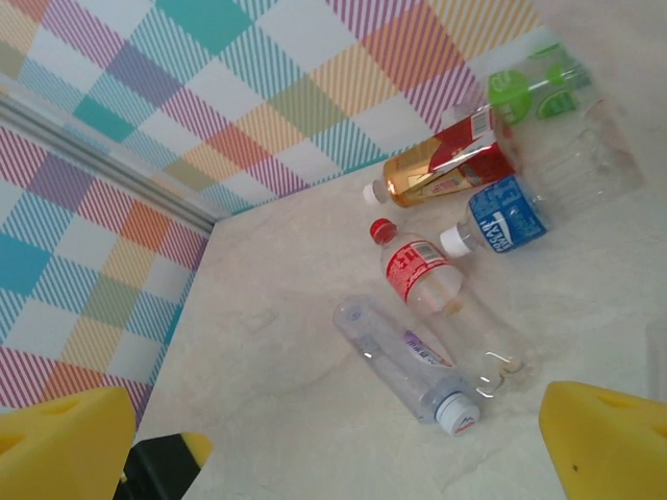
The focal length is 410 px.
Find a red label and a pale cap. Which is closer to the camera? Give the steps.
Red label: at (410, 268), depth ~ 39.9 cm
Pale cap: at (458, 414), depth ~ 32.6 cm
Depths: 32.6 < 39.9
Closer: pale cap
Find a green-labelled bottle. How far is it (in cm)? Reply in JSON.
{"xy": [526, 90], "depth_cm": 41.1}
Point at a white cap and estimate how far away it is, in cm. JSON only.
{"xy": [454, 242], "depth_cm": 40.0}
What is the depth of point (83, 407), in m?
0.078
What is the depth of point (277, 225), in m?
0.737
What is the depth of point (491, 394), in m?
0.352
